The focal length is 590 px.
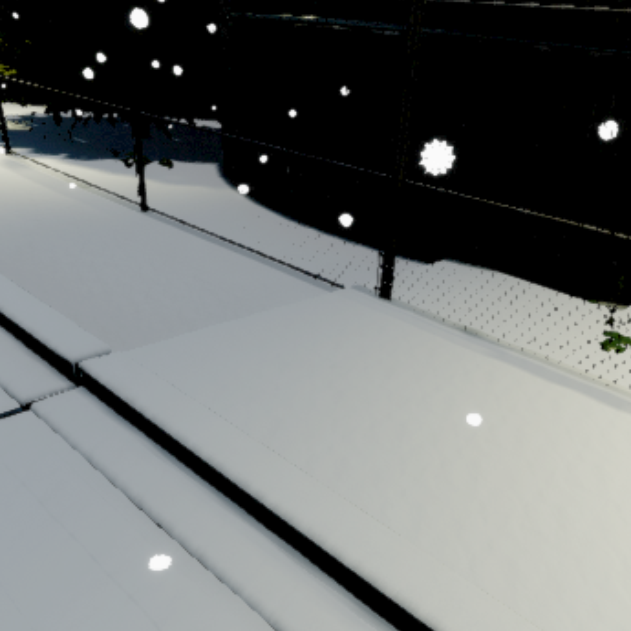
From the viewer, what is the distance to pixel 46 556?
11.1 ft

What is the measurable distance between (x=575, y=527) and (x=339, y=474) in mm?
1508

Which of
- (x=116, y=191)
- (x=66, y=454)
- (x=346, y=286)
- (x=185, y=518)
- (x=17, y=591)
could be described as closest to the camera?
(x=17, y=591)

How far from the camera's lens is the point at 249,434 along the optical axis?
4.11 metres

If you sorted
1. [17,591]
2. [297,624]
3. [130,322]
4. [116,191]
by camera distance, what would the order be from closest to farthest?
[297,624]
[17,591]
[130,322]
[116,191]

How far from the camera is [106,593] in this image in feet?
10.3

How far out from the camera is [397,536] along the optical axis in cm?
314

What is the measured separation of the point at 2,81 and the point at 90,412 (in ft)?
46.7

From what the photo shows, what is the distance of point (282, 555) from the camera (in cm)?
329

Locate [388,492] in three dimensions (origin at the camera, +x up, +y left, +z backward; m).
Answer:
(-1.12, -0.47, -3.54)

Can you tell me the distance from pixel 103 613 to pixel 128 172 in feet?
36.1

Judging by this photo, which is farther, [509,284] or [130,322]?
[509,284]

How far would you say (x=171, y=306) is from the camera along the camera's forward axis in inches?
270

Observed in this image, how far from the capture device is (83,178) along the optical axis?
12.0 m

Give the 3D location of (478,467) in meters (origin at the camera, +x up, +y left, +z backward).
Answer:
(-1.05, -1.12, -3.81)

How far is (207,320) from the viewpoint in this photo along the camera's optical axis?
648cm

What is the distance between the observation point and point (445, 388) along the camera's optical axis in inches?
189

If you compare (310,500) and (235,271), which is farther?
(235,271)

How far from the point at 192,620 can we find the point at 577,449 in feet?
9.32

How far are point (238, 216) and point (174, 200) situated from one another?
55.9 inches

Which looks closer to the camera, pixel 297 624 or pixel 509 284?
pixel 297 624

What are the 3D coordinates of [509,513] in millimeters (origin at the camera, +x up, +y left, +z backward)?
(-1232, -1208, -3397)

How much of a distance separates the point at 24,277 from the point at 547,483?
22.2ft
